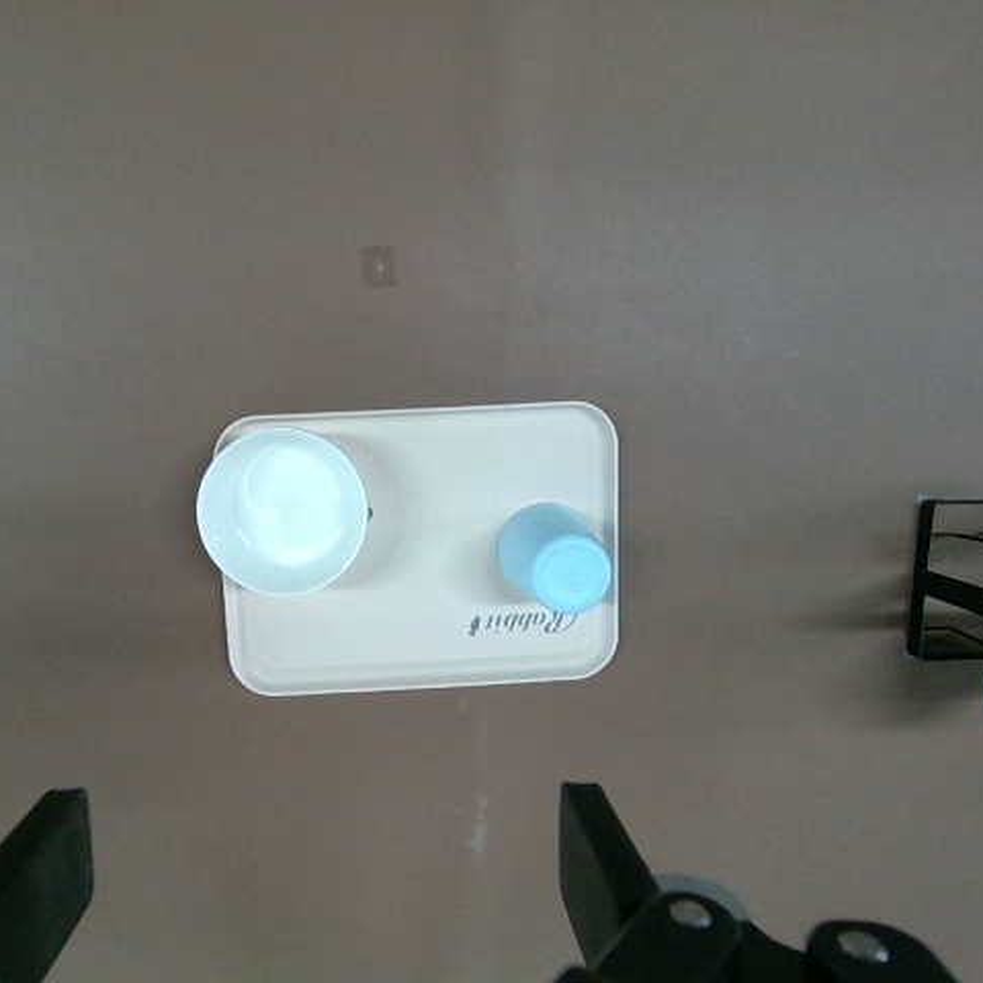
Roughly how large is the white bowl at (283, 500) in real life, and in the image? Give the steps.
Physical size ~ 12.1 cm
Edges: (197, 511), (367, 511)
Size in pixels = 367 - 197 = 170 px
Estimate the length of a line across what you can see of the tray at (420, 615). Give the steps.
Physical size ~ 21.9 cm
Edges: (414, 410), (428, 686)
Size in pixels = sqrt((428 - 414)**2 + (686 - 410)**2) = 276 px
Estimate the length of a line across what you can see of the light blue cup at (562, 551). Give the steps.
Physical size ~ 6.3 cm
Edges: (523, 591), (588, 526)
Size in pixels = sqrt((588 - 523)**2 + (591 - 526)**2) = 92 px
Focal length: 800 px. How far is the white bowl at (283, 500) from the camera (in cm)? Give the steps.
Distance from the camera = focal length * physical size / size in pixels = 800 * 12.1 / 170 = 56.9 cm
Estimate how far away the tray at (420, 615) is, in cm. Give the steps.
Distance from the camera = focal length * physical size / size in pixels = 800 * 21.9 / 276 = 63.5 cm
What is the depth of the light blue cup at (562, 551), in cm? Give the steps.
Distance from the camera = focal length * physical size / size in pixels = 800 * 6.3 / 92 = 54.8 cm
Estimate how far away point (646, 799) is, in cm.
65.4
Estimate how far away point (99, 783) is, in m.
0.64
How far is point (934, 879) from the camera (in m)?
0.67
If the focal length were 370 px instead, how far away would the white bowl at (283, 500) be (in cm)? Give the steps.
Distance from the camera = focal length * physical size / size in pixels = 370 * 12.1 / 170 = 26.3 cm
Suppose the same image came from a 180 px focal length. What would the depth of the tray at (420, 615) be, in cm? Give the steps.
Distance from the camera = focal length * physical size / size in pixels = 180 * 21.9 / 276 = 14.3 cm
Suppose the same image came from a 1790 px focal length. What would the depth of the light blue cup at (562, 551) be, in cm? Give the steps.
Distance from the camera = focal length * physical size / size in pixels = 1790 * 6.3 / 92 = 122.6 cm
